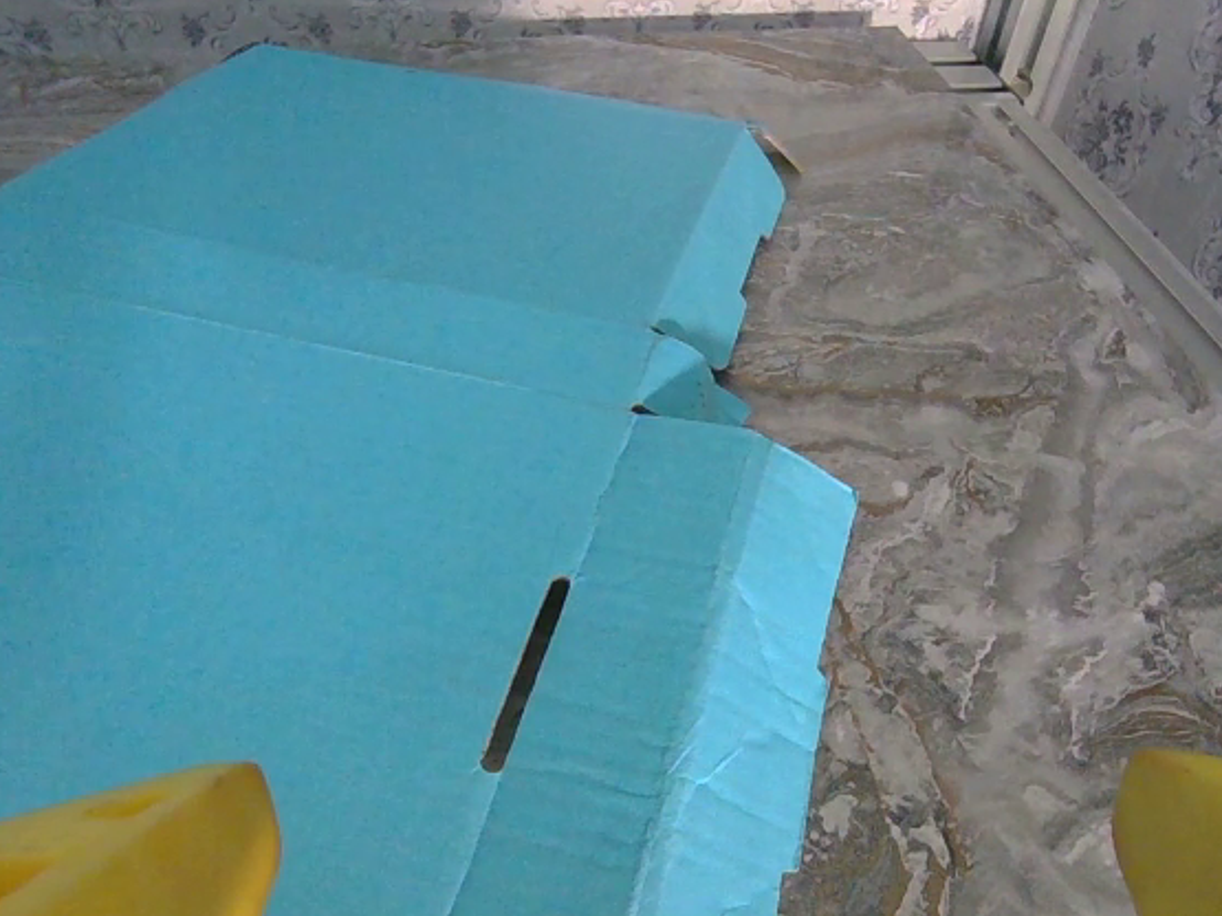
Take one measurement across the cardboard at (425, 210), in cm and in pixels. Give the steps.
Real span ≈ 21.0 cm
Opposite edges: (60, 155), (750, 259)
Span in the image = √((750 - 60)² + (259 - 155)²) = 698 px
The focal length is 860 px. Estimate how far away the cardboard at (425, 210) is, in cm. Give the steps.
Depth = focal length × real span / span in the image = 860 × 21.0 / 698 = 25.9 cm
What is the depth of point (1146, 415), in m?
0.242
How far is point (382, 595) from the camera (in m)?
0.166
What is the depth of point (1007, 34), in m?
0.437
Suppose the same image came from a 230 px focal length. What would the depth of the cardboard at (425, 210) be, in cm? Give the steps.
Depth = focal length × real span / span in the image = 230 × 21.0 / 698 = 6.9 cm
